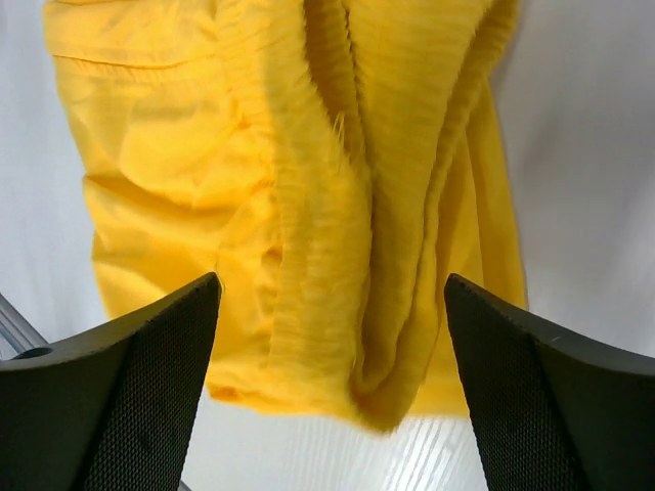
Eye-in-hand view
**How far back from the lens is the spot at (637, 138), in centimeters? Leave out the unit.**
11.4

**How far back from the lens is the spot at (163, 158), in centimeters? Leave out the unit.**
22.8

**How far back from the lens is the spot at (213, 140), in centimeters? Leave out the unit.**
20.7

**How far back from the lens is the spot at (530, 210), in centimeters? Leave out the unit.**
13.6

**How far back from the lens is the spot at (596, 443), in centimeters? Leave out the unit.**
6.8

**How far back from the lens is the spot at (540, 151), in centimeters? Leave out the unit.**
12.9

